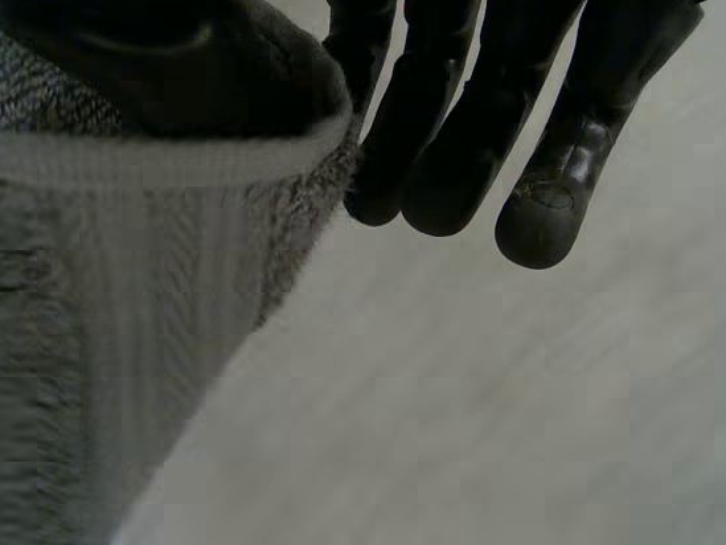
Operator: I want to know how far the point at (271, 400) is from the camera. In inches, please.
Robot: about 21.0in
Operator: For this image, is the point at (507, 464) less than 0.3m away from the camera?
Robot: no
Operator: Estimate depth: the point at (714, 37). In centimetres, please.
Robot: about 50.2cm
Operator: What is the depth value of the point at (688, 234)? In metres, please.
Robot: about 0.507m
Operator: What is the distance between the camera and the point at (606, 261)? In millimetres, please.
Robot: about 514mm
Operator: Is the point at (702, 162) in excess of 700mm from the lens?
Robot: no
